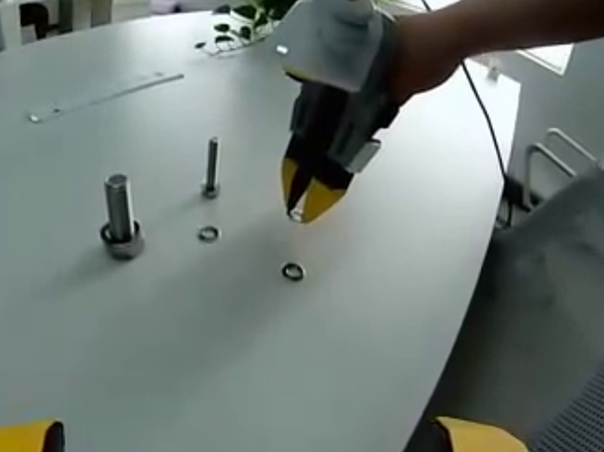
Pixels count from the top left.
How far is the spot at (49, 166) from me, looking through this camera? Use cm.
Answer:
37.5cm
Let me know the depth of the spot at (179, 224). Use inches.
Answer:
13.4in
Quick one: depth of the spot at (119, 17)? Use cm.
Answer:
286.2cm
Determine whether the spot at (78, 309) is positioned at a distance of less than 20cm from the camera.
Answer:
No
